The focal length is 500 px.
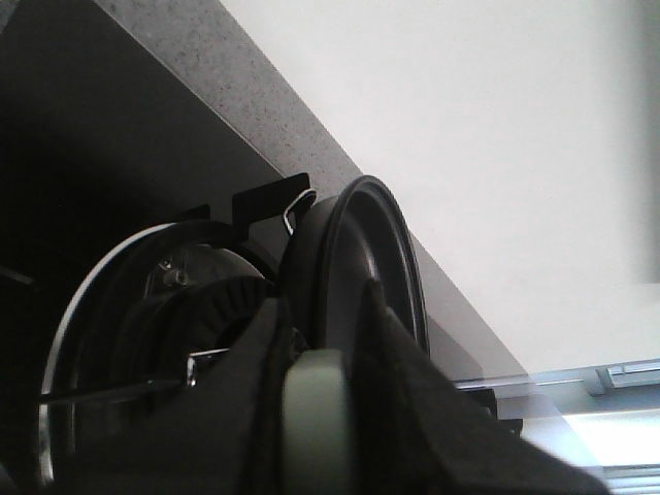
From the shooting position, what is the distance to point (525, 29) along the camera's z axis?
0.38 metres

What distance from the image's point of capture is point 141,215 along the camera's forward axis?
0.25 meters

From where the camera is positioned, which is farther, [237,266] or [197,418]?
[237,266]

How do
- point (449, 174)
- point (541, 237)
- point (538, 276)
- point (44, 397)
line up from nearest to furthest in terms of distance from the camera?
point (44, 397)
point (449, 174)
point (541, 237)
point (538, 276)

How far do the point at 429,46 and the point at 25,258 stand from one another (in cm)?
32.0

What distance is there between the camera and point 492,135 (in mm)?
484

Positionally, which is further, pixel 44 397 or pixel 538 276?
pixel 538 276

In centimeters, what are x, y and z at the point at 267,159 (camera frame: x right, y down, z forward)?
(-4.7, -4.8, 37.4)

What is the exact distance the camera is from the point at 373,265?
0.33 m

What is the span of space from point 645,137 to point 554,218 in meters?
0.15

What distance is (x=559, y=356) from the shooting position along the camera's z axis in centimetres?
105.1

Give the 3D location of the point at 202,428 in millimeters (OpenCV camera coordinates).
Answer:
(-16, 26, 65)

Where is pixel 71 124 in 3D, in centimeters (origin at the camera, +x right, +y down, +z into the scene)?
(-11.6, -4.5, 22.9)

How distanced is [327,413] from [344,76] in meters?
0.37

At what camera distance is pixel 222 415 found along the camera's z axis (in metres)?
0.07

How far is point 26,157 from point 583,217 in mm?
576

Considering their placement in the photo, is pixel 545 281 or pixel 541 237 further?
pixel 545 281

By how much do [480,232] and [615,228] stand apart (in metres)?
0.16

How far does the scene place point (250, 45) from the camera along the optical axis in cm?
39.4

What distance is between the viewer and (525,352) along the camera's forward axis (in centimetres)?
104.3

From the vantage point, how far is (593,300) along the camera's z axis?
805 millimetres

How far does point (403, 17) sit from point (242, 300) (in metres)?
0.25

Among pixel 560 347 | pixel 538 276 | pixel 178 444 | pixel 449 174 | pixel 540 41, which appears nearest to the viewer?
pixel 178 444
